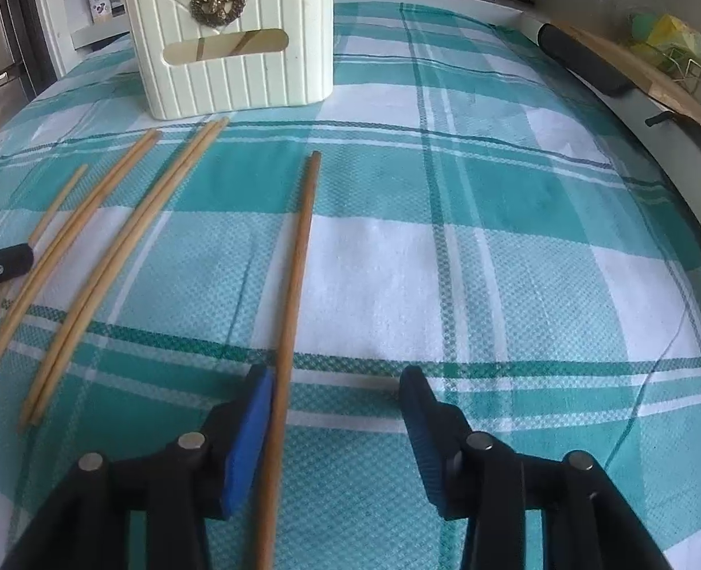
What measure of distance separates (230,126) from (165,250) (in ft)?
0.402

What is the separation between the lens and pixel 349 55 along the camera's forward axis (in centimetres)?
32.5

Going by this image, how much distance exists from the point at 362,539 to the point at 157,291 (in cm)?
13.3

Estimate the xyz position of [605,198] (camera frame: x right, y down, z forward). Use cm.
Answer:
(18.6, -6.2, 20.1)

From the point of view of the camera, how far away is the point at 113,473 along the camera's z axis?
61mm

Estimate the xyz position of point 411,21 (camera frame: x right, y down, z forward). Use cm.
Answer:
(10.8, -44.2, 46.6)

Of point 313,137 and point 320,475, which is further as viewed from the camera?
point 313,137

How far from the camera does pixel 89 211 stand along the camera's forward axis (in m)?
0.169

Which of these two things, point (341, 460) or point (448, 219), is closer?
point (341, 460)

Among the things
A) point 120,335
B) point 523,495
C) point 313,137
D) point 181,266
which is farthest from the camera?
point 313,137

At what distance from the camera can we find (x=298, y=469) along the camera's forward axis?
0.106 m

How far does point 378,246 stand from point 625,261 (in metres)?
0.156

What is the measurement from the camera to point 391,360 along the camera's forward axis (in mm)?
132

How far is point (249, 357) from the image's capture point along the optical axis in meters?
0.129

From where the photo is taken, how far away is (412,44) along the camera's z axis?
36.8cm

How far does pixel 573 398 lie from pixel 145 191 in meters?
0.251

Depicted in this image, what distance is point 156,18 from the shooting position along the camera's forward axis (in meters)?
0.166

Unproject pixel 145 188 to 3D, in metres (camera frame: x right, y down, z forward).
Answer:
(-0.127, -0.060, 0.186)

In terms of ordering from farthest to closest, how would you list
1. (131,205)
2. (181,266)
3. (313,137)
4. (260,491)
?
(313,137), (131,205), (181,266), (260,491)

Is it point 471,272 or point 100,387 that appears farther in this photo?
point 471,272

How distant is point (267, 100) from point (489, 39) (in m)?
0.441

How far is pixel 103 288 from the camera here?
14.0cm

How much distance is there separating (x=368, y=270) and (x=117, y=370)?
11.8 centimetres
